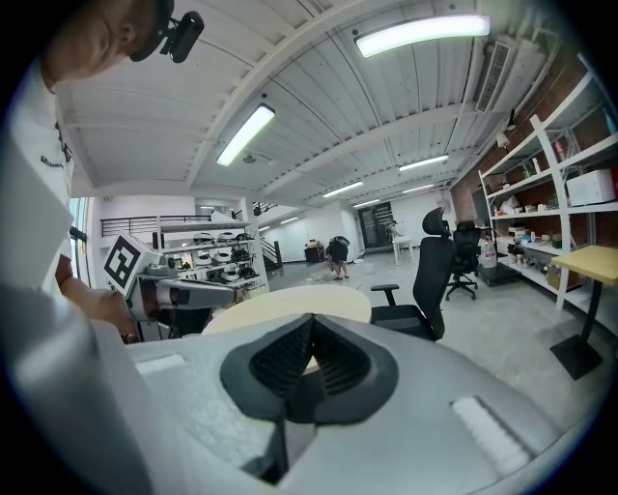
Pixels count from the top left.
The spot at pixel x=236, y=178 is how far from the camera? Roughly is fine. 2.7 metres
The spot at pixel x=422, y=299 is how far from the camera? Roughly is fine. 0.8 metres
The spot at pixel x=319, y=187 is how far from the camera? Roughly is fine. 4.1 metres
